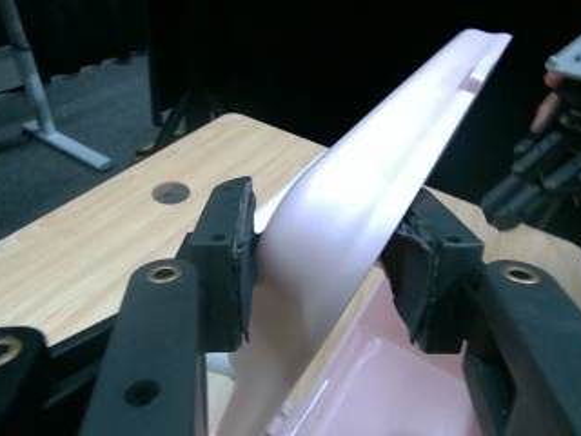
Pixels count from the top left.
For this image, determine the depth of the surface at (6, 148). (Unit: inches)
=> 65.4 in.
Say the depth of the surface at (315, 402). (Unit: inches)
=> 12.8 in.
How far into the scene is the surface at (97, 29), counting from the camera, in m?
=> 2.193 m.
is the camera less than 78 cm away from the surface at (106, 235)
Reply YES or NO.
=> YES.
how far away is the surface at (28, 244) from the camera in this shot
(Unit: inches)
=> 17.0 in.
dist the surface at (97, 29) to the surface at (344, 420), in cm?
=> 250.1 cm.
